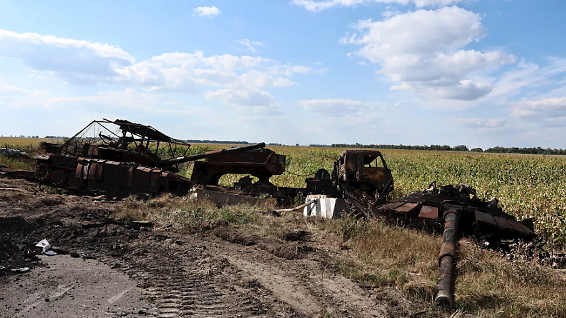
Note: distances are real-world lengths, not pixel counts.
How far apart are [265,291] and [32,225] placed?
19.3ft

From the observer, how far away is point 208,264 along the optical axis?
6.25m

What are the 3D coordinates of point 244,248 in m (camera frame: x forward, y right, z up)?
(7.32, -0.69, -1.59)

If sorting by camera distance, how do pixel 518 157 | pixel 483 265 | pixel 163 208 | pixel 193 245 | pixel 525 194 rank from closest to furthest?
pixel 483 265
pixel 193 245
pixel 163 208
pixel 525 194
pixel 518 157

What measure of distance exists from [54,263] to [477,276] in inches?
243

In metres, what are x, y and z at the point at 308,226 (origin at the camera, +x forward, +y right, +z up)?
(9.27, 0.57, -1.51)

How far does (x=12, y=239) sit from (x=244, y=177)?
7614 mm

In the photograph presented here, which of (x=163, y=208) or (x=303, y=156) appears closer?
(x=163, y=208)

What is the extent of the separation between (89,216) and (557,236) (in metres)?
10.9

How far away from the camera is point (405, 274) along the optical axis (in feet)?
18.9

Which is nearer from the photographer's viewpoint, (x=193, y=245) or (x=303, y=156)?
(x=193, y=245)

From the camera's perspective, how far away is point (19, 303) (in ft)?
15.1

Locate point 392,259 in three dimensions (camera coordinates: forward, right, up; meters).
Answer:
(6.44, 1.71, -1.57)

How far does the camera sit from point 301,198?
1322cm

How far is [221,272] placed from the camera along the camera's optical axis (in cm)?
588

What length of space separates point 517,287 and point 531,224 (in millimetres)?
3923

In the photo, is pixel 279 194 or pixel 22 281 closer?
pixel 22 281

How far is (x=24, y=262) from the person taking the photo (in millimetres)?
6129

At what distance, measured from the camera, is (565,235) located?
9523 millimetres

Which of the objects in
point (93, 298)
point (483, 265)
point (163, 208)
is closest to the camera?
point (93, 298)

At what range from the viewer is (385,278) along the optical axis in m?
5.64

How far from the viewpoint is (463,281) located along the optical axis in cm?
555

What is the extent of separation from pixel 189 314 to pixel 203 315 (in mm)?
154
